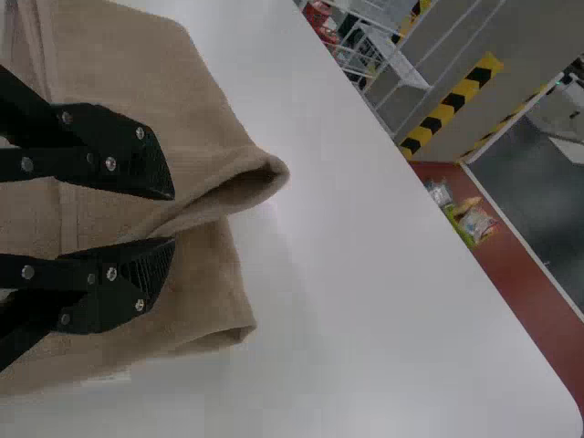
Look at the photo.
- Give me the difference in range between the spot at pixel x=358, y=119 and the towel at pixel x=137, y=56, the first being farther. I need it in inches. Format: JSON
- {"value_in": 8.7}
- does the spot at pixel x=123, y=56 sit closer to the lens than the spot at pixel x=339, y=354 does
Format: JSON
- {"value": false}
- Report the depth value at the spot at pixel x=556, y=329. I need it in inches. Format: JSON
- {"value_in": 86.0}
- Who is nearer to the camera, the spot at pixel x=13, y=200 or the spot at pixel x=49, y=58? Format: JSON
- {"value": "spot at pixel x=13, y=200"}
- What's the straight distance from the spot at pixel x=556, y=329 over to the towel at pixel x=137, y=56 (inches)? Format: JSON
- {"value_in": 105.1}
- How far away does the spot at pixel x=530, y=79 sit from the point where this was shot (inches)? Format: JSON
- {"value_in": 88.9}
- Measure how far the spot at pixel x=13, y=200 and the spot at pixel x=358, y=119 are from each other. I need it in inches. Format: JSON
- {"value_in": 19.4}
